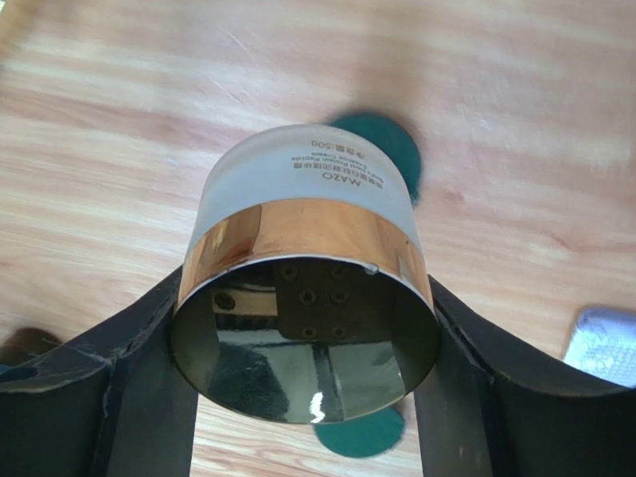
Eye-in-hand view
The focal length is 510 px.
1. Farther one, the gold-rimmed round jar at (x=313, y=196) or point (x=532, y=331)? Return JSON.
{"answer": "point (x=532, y=331)"}
2. Is point (x=604, y=183) or is point (x=76, y=267) the farther one from the camera? Return JSON.
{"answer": "point (x=76, y=267)"}
3. What distance is point (x=89, y=47) from the camera at, in m? Return JSON.
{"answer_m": 0.224}
4. From the camera, how far is point (x=571, y=196), in m? Return JSON.
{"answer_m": 0.226}
5. Distance of point (x=553, y=54) from the lens, in m? Return JSON.
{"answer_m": 0.203}
